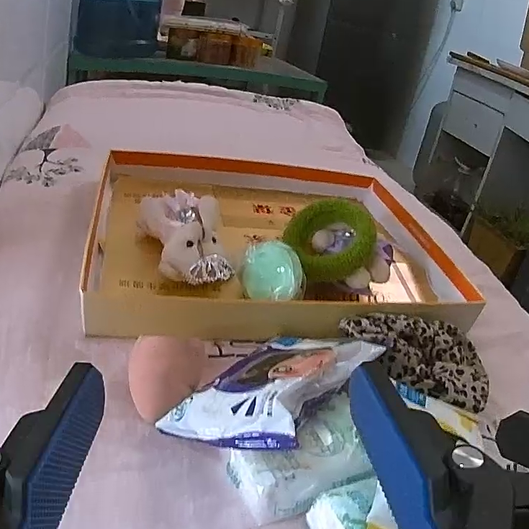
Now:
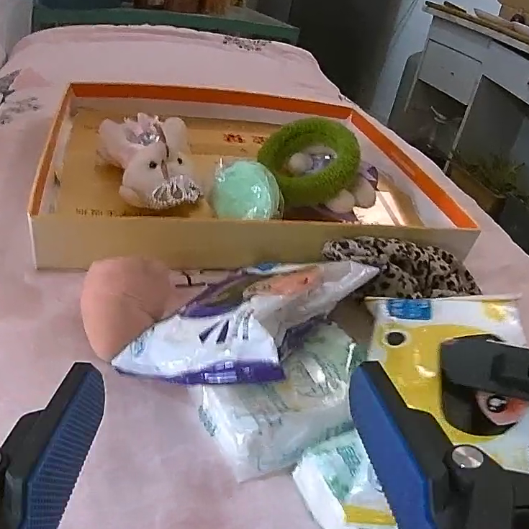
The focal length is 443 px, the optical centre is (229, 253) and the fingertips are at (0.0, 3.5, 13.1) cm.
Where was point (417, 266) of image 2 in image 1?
[422, 341]
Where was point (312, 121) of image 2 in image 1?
[333, 202]
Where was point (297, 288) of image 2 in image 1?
[314, 371]
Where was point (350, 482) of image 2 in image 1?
[360, 516]
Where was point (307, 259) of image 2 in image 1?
[325, 334]
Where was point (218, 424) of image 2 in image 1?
[242, 478]
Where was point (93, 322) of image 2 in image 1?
[141, 394]
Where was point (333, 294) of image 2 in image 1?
[344, 372]
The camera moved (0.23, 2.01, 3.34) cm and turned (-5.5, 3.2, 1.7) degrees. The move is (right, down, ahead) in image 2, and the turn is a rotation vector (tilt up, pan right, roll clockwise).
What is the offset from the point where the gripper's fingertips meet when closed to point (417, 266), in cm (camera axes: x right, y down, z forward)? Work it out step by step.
Match in image 1: (422, 341)
Lens distortion: too large to triangulate
Depth by eye ≈ 24.1 cm
Right of the camera ≈ 10.9 cm
Down from the camera ≈ 0.8 cm
Offset = (right, down, depth) - fingertips = (10.9, 0.8, 24.1) - (0.0, 3.5, 13.1) = (10.9, -2.7, 11.0) cm
Between the fingers? no
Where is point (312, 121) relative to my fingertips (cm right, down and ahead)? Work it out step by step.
Match in image 1: (333, 202)
Lens distortion: too large to triangulate
Depth by eye ≈ 30.5 cm
Right of the camera ≈ 5.9 cm
Down from the camera ≈ -9.4 cm
Offset = (right, down, depth) - fingertips = (5.9, -9.4, 30.5) - (0.0, 3.5, 13.1) = (5.9, -12.9, 17.4) cm
Between the fingers? no
